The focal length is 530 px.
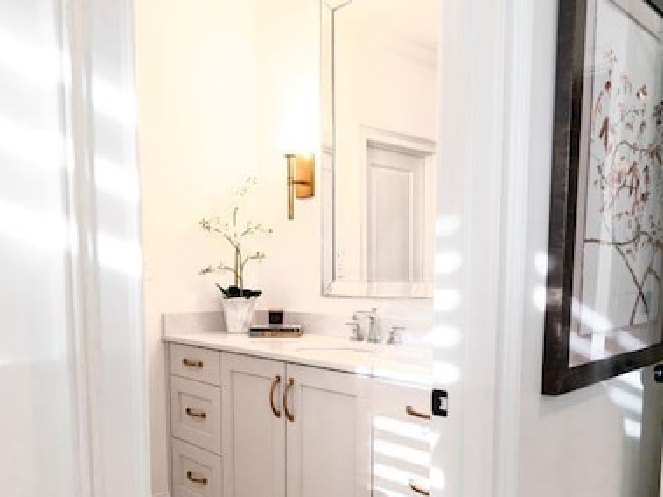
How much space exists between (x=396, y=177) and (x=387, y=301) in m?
0.57

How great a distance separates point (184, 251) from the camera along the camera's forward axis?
8.93 feet

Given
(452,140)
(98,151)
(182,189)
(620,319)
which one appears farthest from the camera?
(182,189)

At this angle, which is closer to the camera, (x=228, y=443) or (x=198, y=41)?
(x=228, y=443)

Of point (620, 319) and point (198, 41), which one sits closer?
point (620, 319)

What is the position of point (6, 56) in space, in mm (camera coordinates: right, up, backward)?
(-358, 209, -574)

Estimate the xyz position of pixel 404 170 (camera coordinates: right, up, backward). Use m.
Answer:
(0.32, 0.34, -2.45)

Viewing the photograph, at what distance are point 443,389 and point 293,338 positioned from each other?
1.44 meters

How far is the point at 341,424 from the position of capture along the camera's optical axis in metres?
1.84

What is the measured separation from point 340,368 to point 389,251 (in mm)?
784

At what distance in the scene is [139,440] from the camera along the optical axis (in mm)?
650

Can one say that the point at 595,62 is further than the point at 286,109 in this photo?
No

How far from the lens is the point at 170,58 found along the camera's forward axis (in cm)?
268

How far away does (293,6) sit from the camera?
9.30ft

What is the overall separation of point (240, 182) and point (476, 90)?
1.95m

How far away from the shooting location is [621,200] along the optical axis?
151 centimetres

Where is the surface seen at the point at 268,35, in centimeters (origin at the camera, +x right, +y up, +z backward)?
(-35, 115, -296)

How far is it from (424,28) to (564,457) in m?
1.81

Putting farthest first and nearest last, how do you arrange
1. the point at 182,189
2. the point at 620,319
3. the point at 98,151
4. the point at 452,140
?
1. the point at 182,189
2. the point at 620,319
3. the point at 452,140
4. the point at 98,151

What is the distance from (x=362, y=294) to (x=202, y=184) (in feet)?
3.44

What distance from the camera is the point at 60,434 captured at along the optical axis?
1.95 feet

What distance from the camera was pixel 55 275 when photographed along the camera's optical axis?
602 mm

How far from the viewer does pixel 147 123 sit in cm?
257
